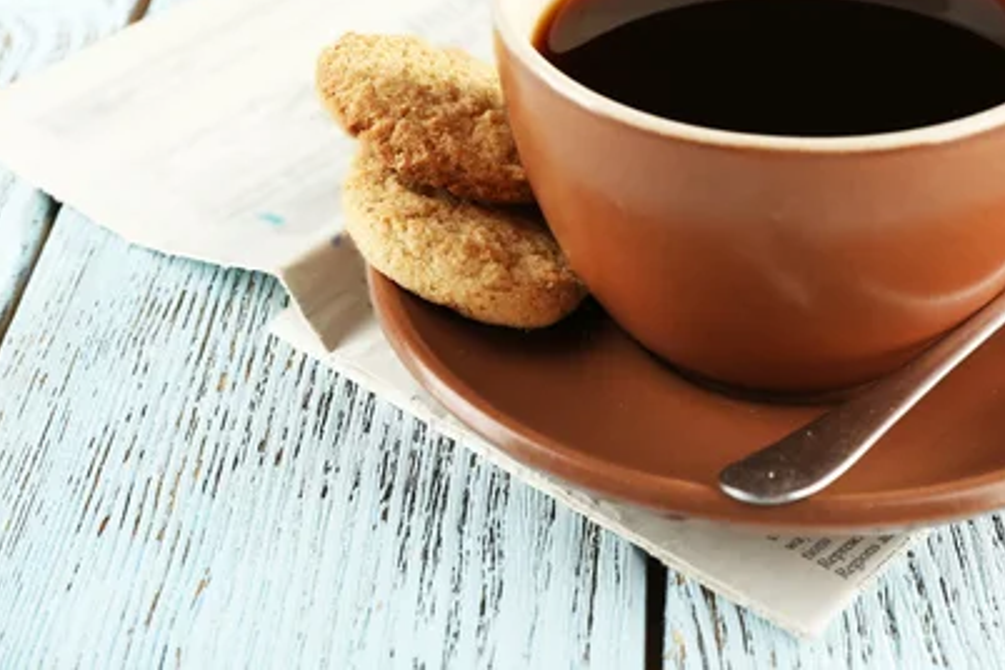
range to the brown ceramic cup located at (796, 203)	364 mm
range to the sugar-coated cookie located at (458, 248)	404 mm
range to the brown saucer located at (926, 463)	378 mm
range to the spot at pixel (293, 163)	498 mm
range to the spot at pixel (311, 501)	409 mm
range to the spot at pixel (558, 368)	401 mm
